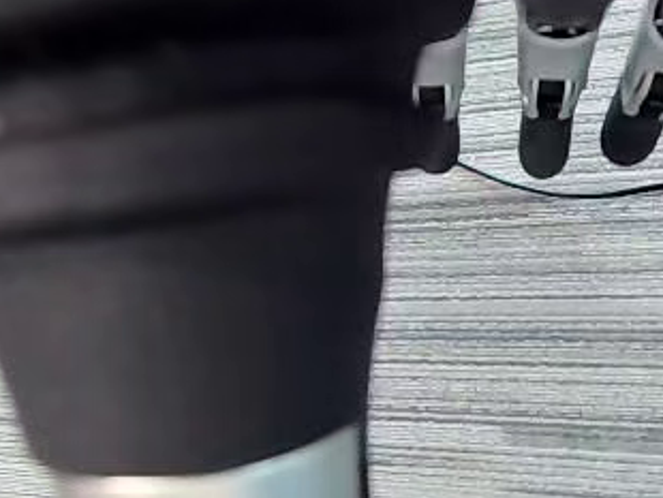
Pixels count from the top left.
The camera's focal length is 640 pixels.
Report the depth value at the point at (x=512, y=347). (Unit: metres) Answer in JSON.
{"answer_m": 0.632}
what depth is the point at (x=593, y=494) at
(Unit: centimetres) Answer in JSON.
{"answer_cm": 54.9}
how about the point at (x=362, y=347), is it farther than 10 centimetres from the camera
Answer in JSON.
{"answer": false}
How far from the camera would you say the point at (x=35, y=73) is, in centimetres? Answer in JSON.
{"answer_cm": 4.8}
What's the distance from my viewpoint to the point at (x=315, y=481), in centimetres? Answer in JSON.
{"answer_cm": 5.2}
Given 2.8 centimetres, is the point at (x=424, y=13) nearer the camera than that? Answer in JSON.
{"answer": false}
